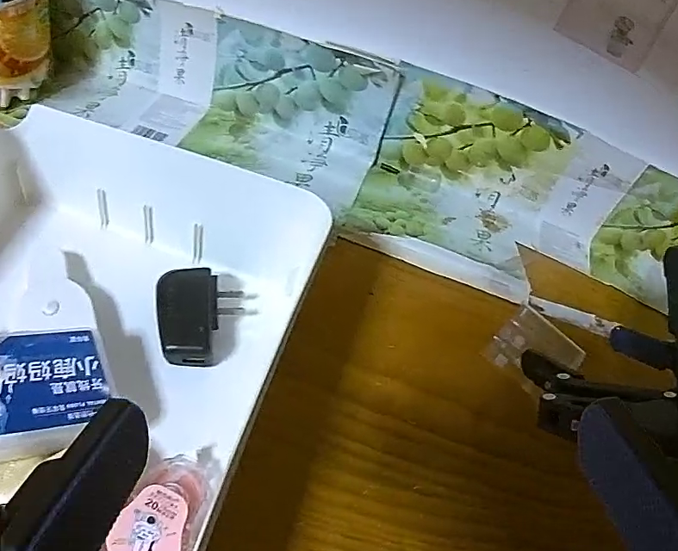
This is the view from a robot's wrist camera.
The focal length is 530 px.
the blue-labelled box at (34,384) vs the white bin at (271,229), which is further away the white bin
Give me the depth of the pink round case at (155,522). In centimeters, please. approx. 22.5 centimeters
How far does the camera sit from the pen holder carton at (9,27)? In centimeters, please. approx. 34.2 centimeters
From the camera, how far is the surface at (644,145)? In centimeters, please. approx. 35.6 centimeters
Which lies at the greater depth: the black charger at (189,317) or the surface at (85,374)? the black charger at (189,317)
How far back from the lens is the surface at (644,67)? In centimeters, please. approx. 31.4 centimeters
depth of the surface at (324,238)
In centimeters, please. approx. 26.7 centimeters
